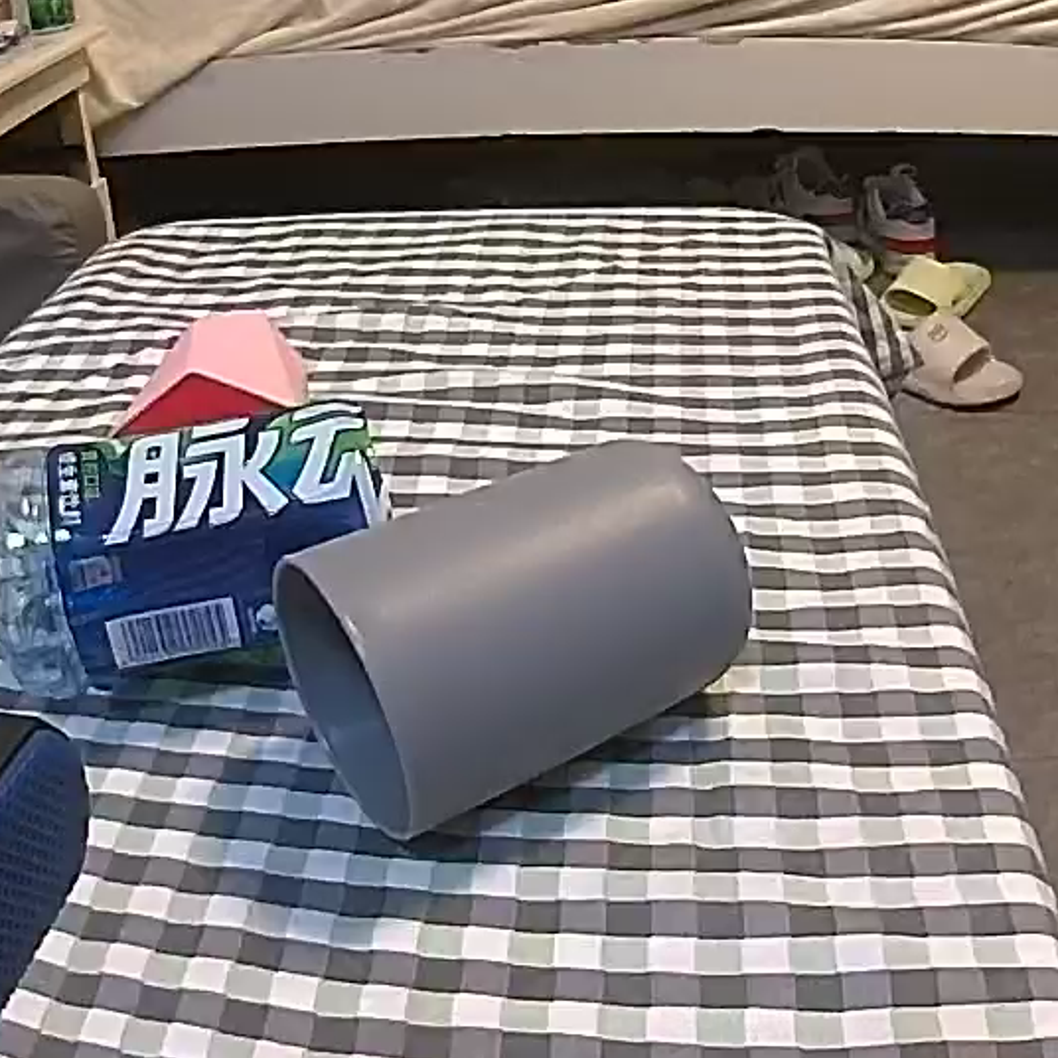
**Question:** For this image, determine the depth of the grey cup.
[1] 443 mm
[2] 769 mm
[3] 255 mm
**Answer:** [3]

**Question:** teleop here, will the grey cup fit between the pads at 50 mm open?
[1] Yes
[2] No
**Answer:** [2]

**Question:** How long do you think the grey cup is?
[1] 252 mm
[2] 117 mm
[3] 542 mm
**Answer:** [2]

